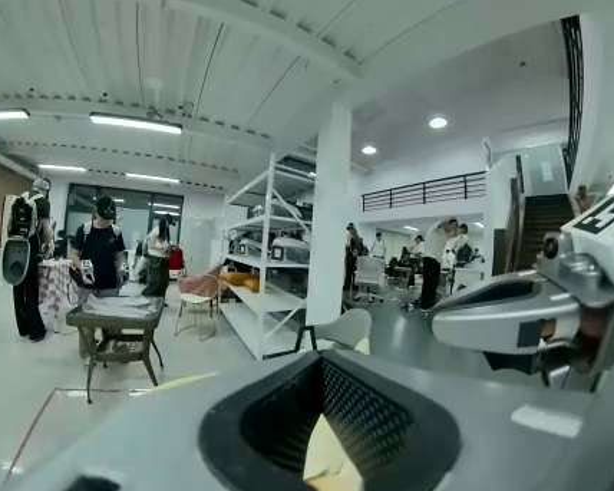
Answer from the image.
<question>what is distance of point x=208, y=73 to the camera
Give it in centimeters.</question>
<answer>Seen from the camera, point x=208, y=73 lies at a depth of 184.2 centimeters.</answer>
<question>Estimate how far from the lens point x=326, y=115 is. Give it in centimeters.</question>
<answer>Point x=326, y=115 lies at roughly 200.5 centimeters from the camera.</answer>
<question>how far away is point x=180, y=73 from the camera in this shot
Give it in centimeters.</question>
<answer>Point x=180, y=73 appears at a camera distance of 177.3 centimeters.</answer>
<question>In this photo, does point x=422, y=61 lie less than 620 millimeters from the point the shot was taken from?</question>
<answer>nope</answer>
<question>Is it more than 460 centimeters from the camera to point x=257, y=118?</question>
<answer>nope</answer>
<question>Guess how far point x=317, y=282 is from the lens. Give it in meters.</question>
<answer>The camera sees point x=317, y=282 at a depth of 1.928 meters.</answer>
